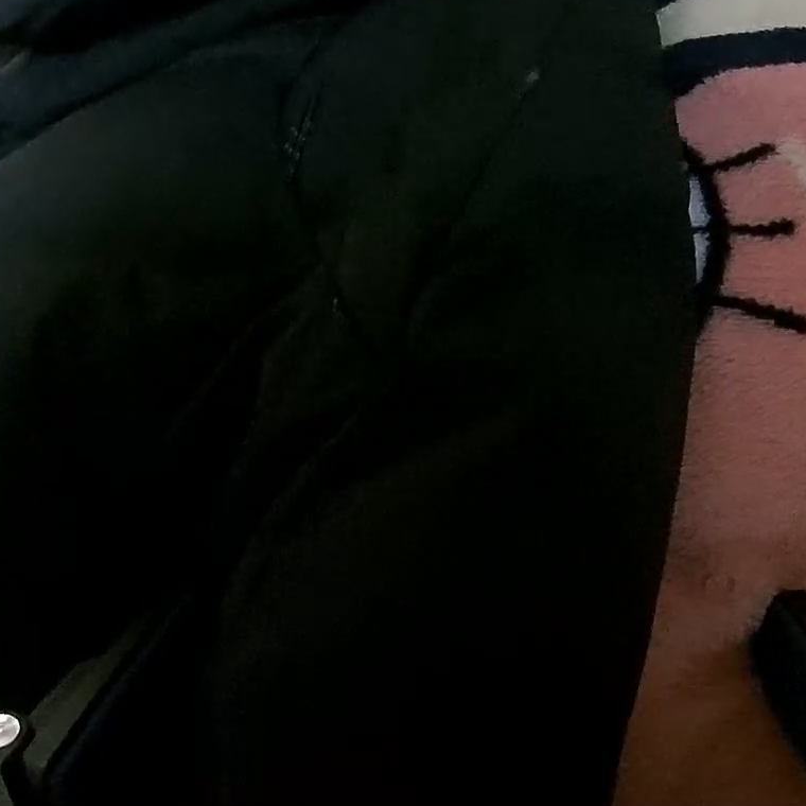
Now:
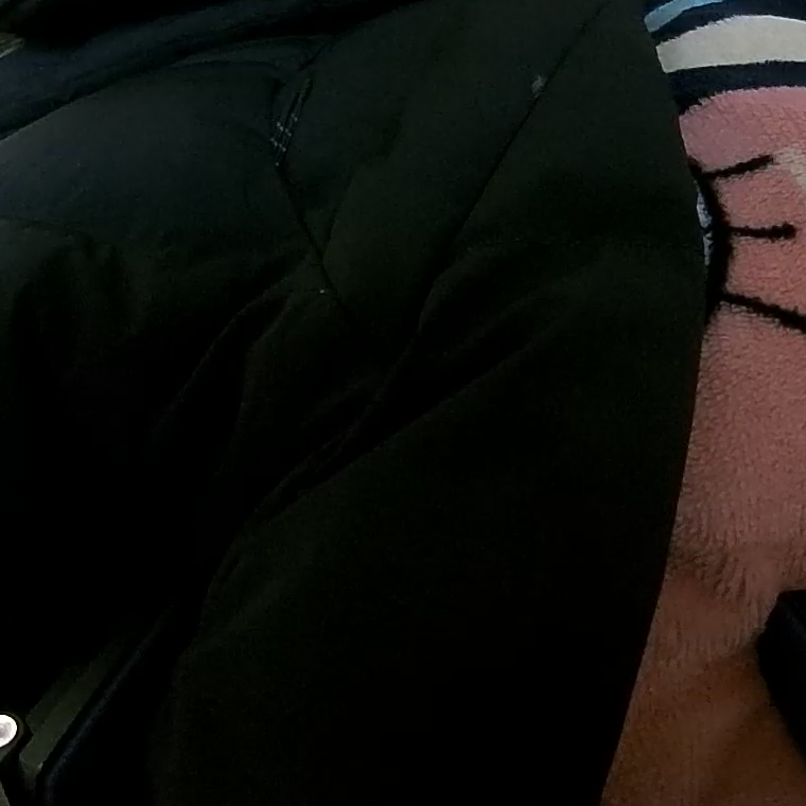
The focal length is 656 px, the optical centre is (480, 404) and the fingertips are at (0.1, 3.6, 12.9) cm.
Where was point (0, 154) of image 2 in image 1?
[18, 165]
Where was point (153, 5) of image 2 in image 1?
[153, 4]
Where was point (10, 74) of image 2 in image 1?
[22, 81]
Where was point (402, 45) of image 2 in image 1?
[402, 38]
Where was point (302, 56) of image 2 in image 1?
[305, 47]
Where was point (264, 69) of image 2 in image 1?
[270, 67]
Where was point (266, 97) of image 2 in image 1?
[274, 102]
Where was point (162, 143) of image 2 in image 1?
[178, 158]
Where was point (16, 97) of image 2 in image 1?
[30, 102]
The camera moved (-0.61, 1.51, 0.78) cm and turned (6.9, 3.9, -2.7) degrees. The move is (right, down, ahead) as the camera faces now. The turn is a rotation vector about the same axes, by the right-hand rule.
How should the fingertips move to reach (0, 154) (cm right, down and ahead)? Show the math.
In image 1: (18, 165)
Lens distortion: too large to triangulate
Estimated depth ≈ 14.3 cm
Right of the camera ≈ -14.0 cm
Down from the camera ≈ -7.3 cm
From the fingertips = (right, down, depth) − fingertips = (-14.0, -7.3, 14.3) − (0.1, 3.6, 12.9) = (-14.1, -10.9, 1.4) cm
Between the fingers? no
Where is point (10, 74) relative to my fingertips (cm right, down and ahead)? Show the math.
In image 1: (22, 81)
Lens distortion: large, but it mostly cancels out here
Without the rotation = (22, 81) rotated by (-6.9, -3.9, 2.7) degrees = (-7, 139)
Parallax in y = 139 − 74 = 65 px
Pixels from centre = 139 − 404 = -265 px
Depth = (focal length × move down − pixels from centre × move ahead) / parallax = (656 × 1.51 − (-265) × 0.78) / 65 = (990.56 − (-206.7)) / 65 = 1197.26 / 65 = 18.4 cm
Right of the camera ≈ -18.6 cm
Down from the camera ≈ -13.0 cm
From the fingertips = (right, down, depth) − fingertips = (-18.6, -13.0, 18.4) − (0.1, 3.6, 12.9) = (-18.7, -16.6, 5.5) cm
Between the fingers? no
